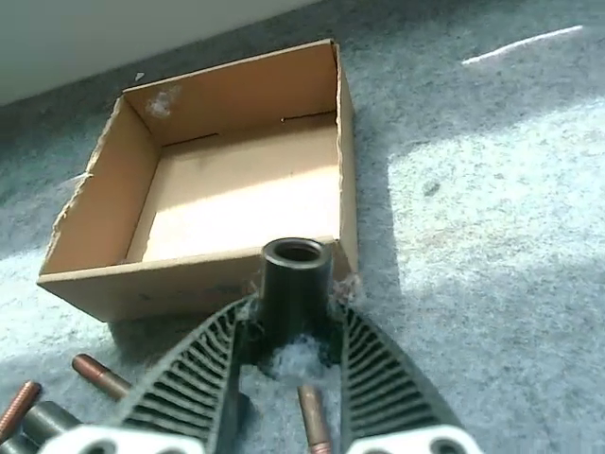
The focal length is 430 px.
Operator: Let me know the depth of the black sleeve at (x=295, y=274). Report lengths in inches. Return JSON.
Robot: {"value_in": 4.0}
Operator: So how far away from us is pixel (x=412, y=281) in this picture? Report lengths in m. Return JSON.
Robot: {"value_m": 0.214}
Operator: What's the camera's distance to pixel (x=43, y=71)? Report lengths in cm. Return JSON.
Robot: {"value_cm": 44.1}
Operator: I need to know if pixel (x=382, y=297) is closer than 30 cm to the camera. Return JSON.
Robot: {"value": true}
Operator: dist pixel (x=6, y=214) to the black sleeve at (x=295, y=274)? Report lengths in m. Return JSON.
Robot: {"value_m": 0.347}
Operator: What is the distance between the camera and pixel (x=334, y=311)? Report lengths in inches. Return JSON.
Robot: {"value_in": 4.6}
